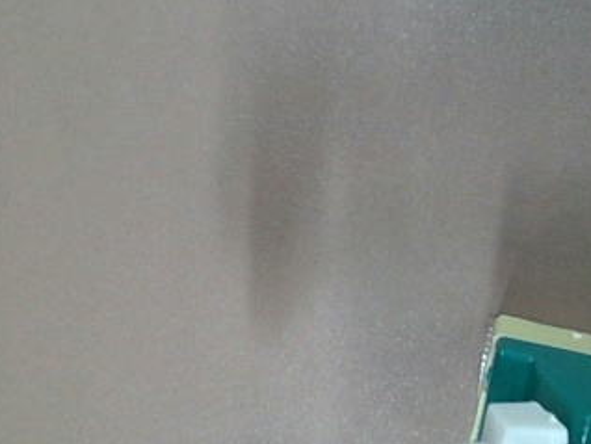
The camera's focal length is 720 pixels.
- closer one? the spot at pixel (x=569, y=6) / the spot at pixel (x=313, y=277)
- The spot at pixel (x=569, y=6) is in front.
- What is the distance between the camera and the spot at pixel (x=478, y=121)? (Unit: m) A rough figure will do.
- About 0.17m.
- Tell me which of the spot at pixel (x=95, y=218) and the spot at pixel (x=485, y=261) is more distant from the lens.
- The spot at pixel (x=95, y=218), by depth.
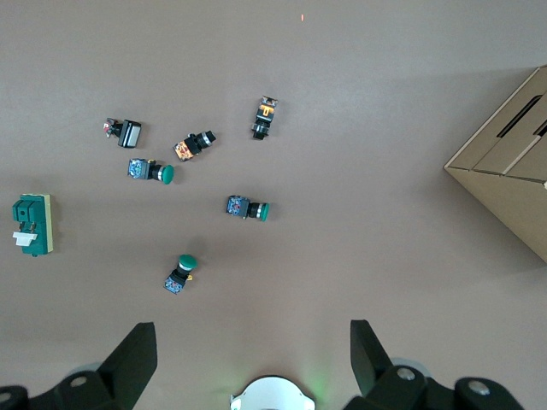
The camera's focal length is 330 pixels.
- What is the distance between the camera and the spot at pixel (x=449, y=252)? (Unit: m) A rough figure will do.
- About 0.68m.
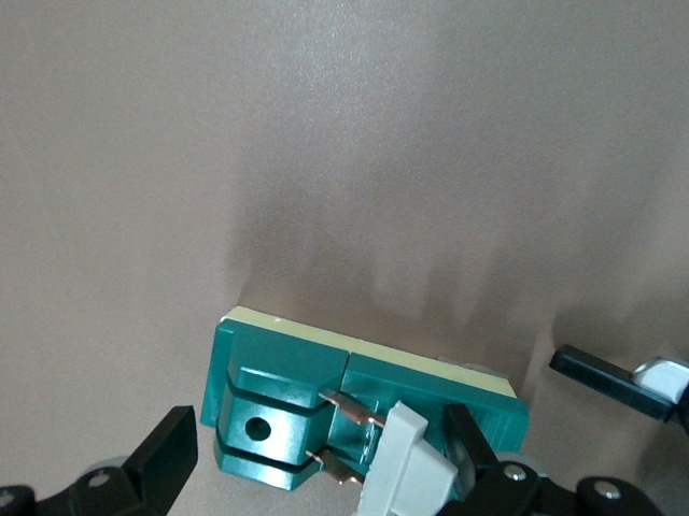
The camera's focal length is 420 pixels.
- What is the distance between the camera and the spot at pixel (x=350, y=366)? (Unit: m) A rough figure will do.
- About 0.14m.
